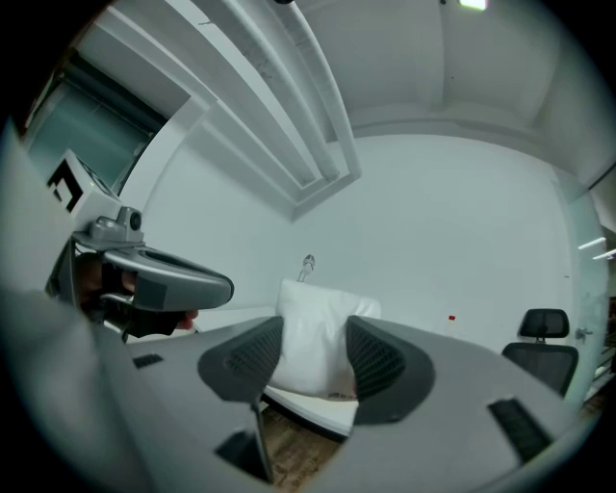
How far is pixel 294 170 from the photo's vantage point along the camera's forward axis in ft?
3.775

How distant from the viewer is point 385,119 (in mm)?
1204

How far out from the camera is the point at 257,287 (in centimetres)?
93.4

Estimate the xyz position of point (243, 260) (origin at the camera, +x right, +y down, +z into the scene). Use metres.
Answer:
(-0.412, 0.091, 0.841)

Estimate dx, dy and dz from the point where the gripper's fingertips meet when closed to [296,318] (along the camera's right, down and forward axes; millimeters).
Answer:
(-4, 5, 2)

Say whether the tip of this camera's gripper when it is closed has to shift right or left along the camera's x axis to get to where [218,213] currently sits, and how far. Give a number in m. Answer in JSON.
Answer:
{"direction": "left", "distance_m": 0.491}

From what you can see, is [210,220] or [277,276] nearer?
[210,220]

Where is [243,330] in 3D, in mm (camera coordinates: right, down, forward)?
(-41, 52, 78)

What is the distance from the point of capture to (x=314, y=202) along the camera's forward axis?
3.787 feet

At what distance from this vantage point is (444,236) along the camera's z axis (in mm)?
671

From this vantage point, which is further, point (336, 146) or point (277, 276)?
point (336, 146)

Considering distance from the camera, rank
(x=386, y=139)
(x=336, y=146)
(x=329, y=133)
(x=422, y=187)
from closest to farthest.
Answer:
1. (x=422, y=187)
2. (x=386, y=139)
3. (x=336, y=146)
4. (x=329, y=133)

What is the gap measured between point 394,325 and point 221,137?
1049 mm

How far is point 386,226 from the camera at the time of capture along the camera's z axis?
84.9cm

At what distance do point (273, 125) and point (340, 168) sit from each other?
62.3 centimetres

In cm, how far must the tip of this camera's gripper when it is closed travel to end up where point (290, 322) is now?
1.2

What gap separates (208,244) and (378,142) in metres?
1.471

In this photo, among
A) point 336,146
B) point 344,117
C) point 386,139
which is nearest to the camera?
point 344,117

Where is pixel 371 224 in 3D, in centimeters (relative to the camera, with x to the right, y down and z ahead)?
(39.4, -13.6, 89.8)

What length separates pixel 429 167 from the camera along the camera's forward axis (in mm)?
792

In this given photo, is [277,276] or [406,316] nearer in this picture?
[406,316]

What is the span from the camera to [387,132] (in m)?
1.169

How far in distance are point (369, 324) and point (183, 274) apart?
13.7cm

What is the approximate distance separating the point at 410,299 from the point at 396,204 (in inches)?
23.39

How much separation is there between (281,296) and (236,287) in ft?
2.725

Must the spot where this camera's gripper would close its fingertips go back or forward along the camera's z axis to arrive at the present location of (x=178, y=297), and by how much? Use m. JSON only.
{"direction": "back", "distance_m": 0.031}

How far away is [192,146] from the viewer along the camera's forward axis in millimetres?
530
